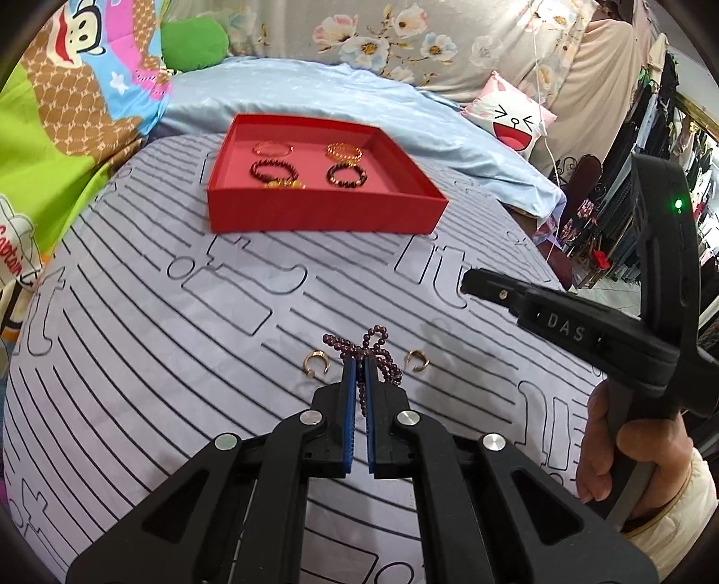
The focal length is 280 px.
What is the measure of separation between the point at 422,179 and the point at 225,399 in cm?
31.1

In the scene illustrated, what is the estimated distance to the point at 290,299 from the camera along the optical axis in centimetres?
20.9

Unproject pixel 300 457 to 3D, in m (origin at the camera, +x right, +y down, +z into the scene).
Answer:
(-0.016, 0.044, 0.062)

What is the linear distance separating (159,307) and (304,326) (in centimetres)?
11.6

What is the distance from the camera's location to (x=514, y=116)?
90.7 cm

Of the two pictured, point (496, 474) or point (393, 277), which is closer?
point (496, 474)

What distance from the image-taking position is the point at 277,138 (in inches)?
14.94

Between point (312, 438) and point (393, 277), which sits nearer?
point (312, 438)

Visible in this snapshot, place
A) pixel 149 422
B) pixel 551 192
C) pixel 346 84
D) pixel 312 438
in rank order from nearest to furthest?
pixel 312 438 → pixel 149 422 → pixel 551 192 → pixel 346 84

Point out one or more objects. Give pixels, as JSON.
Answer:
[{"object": "gold rings", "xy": [317, 362]}, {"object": "purple beads", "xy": [378, 341]}]

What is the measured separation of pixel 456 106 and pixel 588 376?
1.300 meters

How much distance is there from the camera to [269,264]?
0.224 metres

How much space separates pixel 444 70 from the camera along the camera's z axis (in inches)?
38.26

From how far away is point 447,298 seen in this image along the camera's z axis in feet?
0.841

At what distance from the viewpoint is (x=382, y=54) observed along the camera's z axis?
918 mm

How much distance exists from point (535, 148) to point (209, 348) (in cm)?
155.7

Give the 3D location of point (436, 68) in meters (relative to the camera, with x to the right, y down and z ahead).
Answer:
(0.369, -1.075, 0.966)

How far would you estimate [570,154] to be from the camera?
106.0 cm
